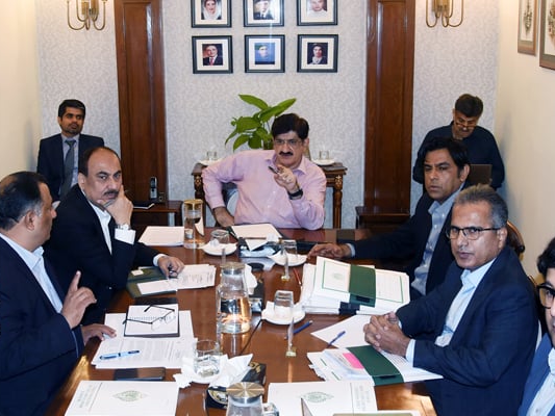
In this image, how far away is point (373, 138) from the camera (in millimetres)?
6370

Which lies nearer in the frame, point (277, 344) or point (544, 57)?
point (277, 344)

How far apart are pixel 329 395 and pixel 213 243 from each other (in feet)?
5.33

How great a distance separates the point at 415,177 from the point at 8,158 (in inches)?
116

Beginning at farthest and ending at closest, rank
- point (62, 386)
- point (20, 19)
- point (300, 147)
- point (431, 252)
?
point (20, 19) → point (300, 147) → point (431, 252) → point (62, 386)

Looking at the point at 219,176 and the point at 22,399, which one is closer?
the point at 22,399

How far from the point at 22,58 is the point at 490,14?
147 inches

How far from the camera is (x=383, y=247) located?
3.92 m

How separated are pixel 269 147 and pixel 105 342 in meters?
3.58

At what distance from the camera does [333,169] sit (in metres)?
6.16

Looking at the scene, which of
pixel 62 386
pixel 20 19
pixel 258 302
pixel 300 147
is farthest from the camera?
pixel 20 19

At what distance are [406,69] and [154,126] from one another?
82.4 inches

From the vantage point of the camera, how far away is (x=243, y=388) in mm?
2016

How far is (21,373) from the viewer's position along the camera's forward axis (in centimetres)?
265

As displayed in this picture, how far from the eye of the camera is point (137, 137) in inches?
251

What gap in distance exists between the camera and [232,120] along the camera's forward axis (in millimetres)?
6504

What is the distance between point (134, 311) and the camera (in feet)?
9.81

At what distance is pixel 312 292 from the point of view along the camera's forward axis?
3.03 m

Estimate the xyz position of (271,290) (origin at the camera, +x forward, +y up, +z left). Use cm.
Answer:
(324, -34, 3)

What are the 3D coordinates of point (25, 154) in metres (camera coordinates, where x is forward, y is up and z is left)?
(6.05, 0.42, 1.98)

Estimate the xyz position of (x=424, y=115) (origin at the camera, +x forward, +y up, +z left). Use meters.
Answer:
(6.43, 0.76, -1.21)

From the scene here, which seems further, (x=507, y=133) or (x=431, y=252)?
(x=507, y=133)

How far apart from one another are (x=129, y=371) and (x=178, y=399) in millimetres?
240
